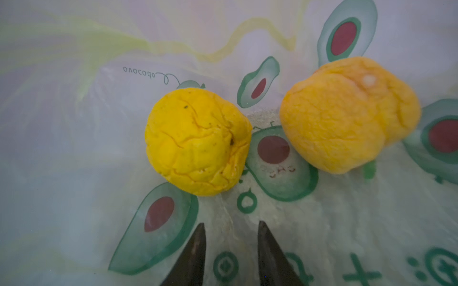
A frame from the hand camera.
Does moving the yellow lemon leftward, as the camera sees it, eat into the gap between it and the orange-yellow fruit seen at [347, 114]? No
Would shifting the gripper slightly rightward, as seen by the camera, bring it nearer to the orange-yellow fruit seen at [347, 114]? Yes
